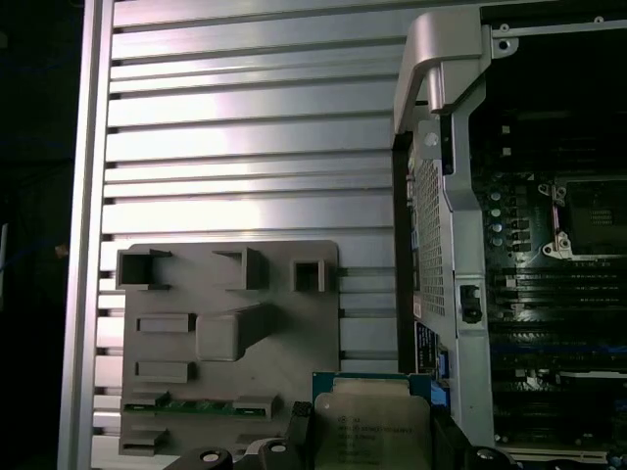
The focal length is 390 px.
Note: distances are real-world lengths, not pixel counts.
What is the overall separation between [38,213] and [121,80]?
117.8cm

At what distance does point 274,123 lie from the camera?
0.404 metres

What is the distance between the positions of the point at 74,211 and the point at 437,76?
39.0 centimetres

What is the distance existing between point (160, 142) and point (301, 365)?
27.8 cm

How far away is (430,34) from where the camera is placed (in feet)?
0.725

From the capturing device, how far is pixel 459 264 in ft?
0.670

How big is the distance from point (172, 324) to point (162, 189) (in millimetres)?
143

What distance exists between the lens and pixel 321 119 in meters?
0.399

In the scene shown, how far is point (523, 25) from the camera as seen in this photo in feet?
0.703

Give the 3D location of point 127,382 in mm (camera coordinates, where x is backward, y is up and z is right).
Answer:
(-385, -143, -187)

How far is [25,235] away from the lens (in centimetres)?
133.6

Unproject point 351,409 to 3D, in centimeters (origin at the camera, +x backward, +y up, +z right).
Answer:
(-13.0, -5.7, 1.3)

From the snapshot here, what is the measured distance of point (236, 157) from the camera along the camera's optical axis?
1.331 ft

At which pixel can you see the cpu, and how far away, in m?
[370,429], 0.128 m

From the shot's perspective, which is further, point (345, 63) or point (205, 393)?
point (345, 63)

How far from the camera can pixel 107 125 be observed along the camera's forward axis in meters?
0.428

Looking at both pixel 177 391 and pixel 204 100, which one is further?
pixel 204 100

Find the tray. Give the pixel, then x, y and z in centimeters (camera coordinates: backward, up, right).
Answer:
(231,342), at (-23.8, -6.3, -5.1)
